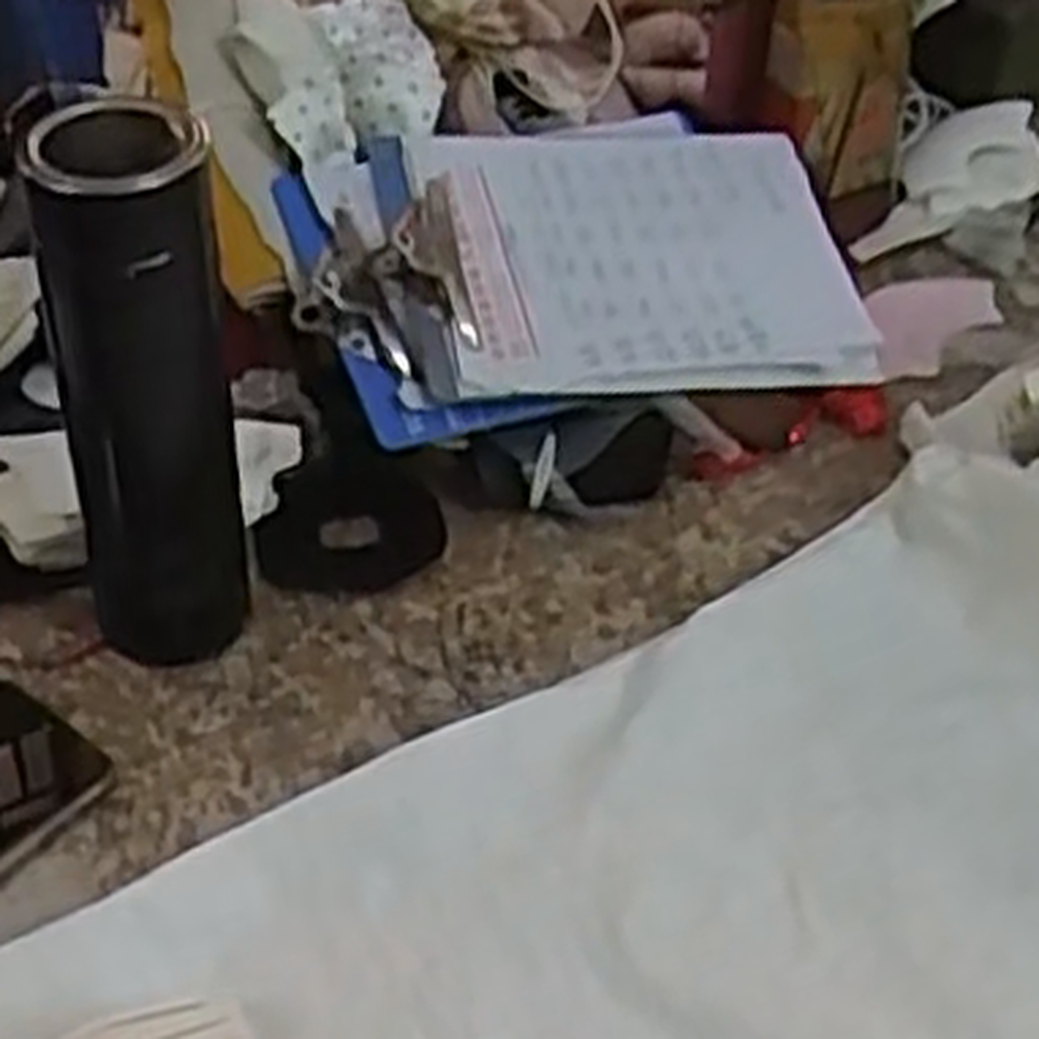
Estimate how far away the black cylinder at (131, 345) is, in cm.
63.8
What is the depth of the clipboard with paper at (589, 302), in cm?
78.7
